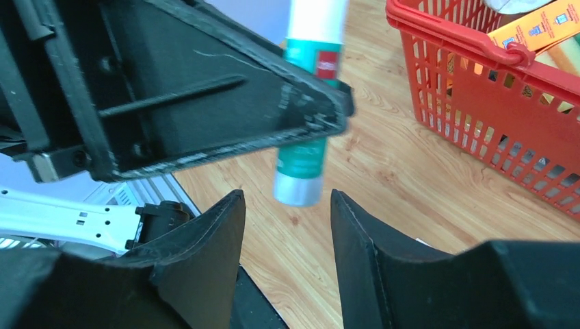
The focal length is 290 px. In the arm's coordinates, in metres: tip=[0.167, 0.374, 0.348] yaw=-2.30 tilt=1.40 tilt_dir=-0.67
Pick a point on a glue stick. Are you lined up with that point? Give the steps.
Glue stick: at (317, 15)
Spot straight below the gripper: (275, 198)
Offset right in the image ≈ 0.041 m
Offset up in the image ≈ 0.025 m
Image right, in the arm's axes = (cos(yaw), sin(yaw)) = (cos(-2.30), sin(-2.30)) = (-0.666, -0.746)
Image up, in the arm's axes = (-sin(yaw), cos(yaw)) = (0.746, -0.666)
Move = offset right × image right + offset up × image up = 0.041 × (-0.666, -0.746) + 0.025 × (0.746, -0.666) = (-0.009, -0.047) m
New position = tip + move = (0.167, 0.374) + (-0.009, -0.047) = (0.158, 0.327) m
Distance to move = √((-0.009)² + (-0.047)²) = 0.048 m
Lined up (within 0.02 m)? 0.048 ≥ 0.02, so no
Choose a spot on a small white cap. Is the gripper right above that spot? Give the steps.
Small white cap: at (297, 191)
Spot straight below the gripper: (275, 198)
Offset right in the image ≈ 0.021 m
Offset up in the image ≈ -0.013 m, ignoring height (the point only appears above the landing spot because of the viewpoint)
Image right, in the arm's axes = (cos(yaw), sin(yaw)) = (cos(-2.30), sin(-2.30)) = (-0.666, -0.746)
Image up, in the arm's axes = (-sin(yaw), cos(yaw)) = (0.746, -0.666)
Move = offset right × image right + offset up × image up = 0.021 × (-0.666, -0.746) + (-0.013) × (0.746, -0.666) = (-0.024, -0.007) m
New position = tip + move = (0.167, 0.374) + (-0.024, -0.007) = (0.143, 0.367) m
Distance to move = √((-0.024)² + (-0.007)²) = 0.025 m
Lined up (within 0.02 m)? 0.025 ≥ 0.02, so no
